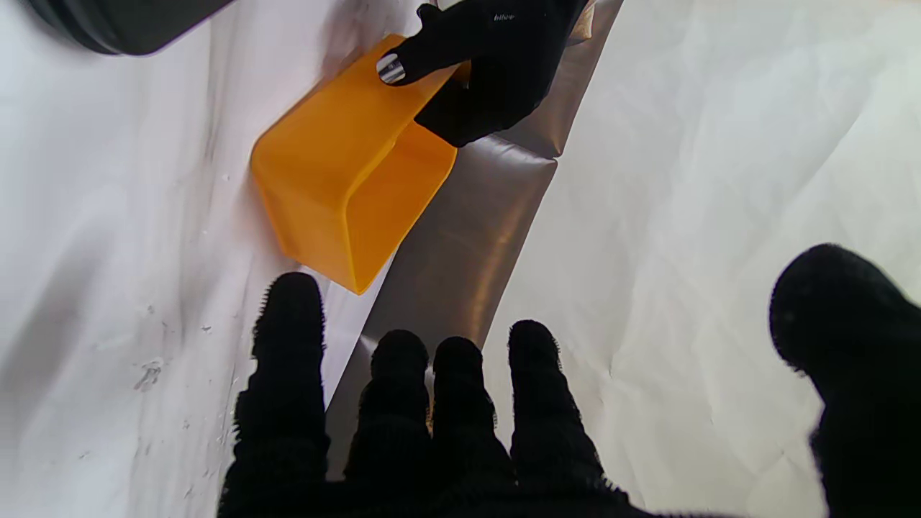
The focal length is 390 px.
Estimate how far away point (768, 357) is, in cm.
58.0
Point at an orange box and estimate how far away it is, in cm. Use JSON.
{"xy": [350, 164], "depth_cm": 20.1}
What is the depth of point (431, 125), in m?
0.294
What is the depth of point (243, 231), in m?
0.225
